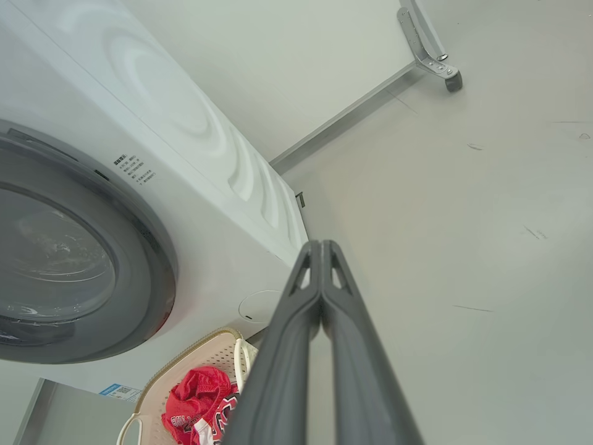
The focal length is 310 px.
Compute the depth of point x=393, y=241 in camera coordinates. 60.6 cm
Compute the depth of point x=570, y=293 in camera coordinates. 37.6 cm
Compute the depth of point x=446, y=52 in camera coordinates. 92.7 cm
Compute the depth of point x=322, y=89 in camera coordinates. 88.9 cm
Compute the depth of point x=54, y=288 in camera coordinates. 52.2 cm
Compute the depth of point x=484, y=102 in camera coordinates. 69.2 cm
